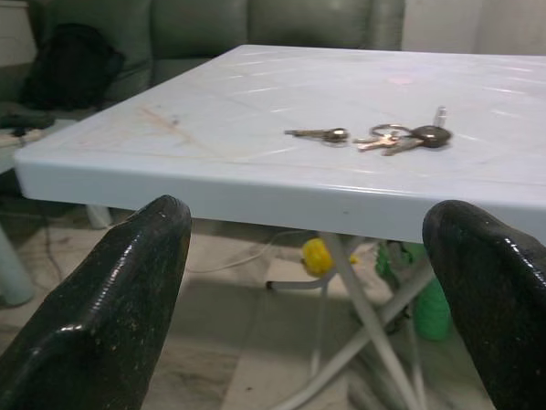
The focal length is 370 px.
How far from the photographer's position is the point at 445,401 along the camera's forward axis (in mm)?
874

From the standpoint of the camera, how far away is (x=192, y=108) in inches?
18.84

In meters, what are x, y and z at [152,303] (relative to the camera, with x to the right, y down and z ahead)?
(-0.024, 0.019, 0.073)

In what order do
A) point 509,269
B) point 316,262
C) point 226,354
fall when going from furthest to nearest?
1. point 316,262
2. point 226,354
3. point 509,269

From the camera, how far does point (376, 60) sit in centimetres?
78.0

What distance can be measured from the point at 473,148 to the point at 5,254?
1253mm

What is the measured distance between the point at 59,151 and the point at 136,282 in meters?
0.347

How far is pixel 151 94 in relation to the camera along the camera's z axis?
1.779 ft

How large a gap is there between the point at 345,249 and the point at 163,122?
310 millimetres

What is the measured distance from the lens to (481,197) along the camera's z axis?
0.865ft

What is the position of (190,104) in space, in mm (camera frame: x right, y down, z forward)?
(-109, -133, 492)

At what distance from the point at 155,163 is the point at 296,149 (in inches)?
5.03

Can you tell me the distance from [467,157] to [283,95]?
0.284 meters

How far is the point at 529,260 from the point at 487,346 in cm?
2.0

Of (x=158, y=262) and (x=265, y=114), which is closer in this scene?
(x=158, y=262)

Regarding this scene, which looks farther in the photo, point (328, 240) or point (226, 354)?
point (226, 354)

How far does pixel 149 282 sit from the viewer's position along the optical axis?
0.235 feet

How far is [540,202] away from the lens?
0.257 m

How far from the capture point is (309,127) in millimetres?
404

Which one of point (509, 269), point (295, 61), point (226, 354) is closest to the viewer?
point (509, 269)

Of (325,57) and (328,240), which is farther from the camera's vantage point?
(325,57)

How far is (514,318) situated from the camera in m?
0.066

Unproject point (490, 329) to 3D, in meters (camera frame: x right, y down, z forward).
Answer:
(0.043, 0.024, 0.073)
